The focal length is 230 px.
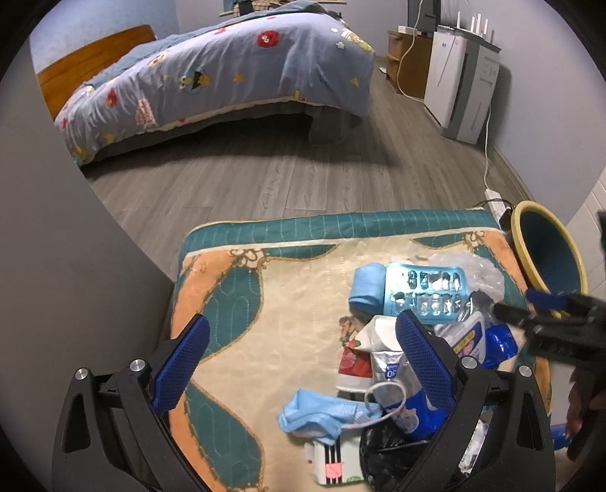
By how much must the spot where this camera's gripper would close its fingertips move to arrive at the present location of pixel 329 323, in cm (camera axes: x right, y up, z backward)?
(2.9, -4.7, -12.0)

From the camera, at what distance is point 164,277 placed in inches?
16.33

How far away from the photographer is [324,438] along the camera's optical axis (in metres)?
0.155

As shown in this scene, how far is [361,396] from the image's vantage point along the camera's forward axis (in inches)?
7.94

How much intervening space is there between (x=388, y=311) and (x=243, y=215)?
537 millimetres

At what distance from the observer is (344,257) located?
291 mm

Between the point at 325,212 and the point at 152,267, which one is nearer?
the point at 152,267

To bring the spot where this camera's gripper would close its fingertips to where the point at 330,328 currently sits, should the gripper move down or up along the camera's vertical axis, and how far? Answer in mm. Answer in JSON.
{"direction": "down", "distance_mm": 52}

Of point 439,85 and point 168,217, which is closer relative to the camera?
point 168,217

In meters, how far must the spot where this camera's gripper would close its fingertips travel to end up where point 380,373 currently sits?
0.091

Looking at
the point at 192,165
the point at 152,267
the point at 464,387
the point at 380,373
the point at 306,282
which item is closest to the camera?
the point at 464,387

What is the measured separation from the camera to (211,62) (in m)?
0.596

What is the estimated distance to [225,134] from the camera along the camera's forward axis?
0.963 m

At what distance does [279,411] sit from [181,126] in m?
1.063

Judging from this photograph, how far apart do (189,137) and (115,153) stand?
50.1 centimetres

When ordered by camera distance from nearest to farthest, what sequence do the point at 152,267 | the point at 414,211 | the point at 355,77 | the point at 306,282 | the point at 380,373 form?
1. the point at 380,373
2. the point at 306,282
3. the point at 414,211
4. the point at 152,267
5. the point at 355,77

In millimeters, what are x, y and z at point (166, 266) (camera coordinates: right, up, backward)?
(-387, -47, -576)

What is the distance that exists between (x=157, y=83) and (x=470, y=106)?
1.418m

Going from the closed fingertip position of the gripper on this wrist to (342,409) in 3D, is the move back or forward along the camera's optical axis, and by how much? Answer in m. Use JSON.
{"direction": "forward", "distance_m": 0.025}

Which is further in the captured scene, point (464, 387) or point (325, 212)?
point (325, 212)

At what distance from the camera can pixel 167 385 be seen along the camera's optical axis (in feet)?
0.206

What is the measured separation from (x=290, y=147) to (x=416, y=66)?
1189mm

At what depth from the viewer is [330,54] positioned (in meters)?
0.540

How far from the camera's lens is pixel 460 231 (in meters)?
0.290

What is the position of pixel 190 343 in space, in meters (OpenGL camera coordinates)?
(-0.048, -0.040, -0.086)

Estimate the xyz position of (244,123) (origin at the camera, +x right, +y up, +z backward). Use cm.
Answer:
(-29.7, 63.6, -102.1)

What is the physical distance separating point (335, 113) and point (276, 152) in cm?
27.0
